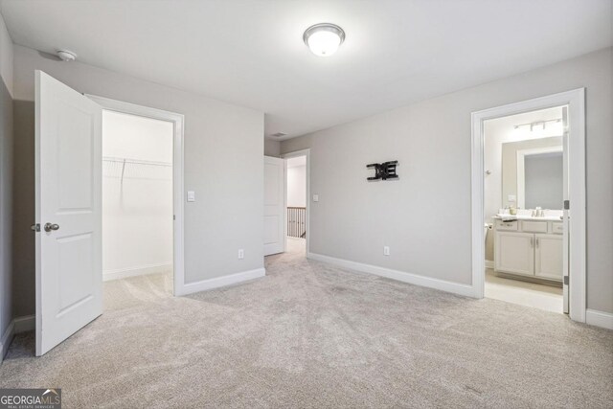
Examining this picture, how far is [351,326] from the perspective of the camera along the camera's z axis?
2.45 metres

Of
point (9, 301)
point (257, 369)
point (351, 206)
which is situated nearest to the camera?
point (257, 369)

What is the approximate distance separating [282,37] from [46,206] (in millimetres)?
2172

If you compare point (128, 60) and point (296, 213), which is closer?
point (128, 60)

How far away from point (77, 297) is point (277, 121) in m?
3.37

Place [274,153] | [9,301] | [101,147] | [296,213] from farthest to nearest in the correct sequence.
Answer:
1. [296,213]
2. [274,153]
3. [101,147]
4. [9,301]

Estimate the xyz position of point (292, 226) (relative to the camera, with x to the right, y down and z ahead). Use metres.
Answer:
(-0.43, 0.68, 8.62)

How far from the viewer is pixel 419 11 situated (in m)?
1.90

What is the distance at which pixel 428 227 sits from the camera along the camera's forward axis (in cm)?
358

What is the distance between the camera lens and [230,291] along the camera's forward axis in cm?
337

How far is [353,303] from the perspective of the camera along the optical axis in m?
3.00

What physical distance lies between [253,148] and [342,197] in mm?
1705

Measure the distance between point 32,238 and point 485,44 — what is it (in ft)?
13.7

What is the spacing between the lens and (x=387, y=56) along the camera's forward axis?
2.50 m

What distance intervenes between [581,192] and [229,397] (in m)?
3.29

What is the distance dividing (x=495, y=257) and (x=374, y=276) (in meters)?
1.93

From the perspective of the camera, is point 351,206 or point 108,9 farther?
point 351,206

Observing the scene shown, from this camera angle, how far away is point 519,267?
3984 millimetres

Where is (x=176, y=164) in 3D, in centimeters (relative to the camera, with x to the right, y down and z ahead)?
(-150, -46, 321)

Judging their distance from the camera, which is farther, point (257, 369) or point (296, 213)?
point (296, 213)

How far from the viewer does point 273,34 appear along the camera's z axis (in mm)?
2158

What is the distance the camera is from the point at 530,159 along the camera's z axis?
4449 millimetres

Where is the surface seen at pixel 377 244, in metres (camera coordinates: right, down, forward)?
(1.07, 0.60, 4.17)
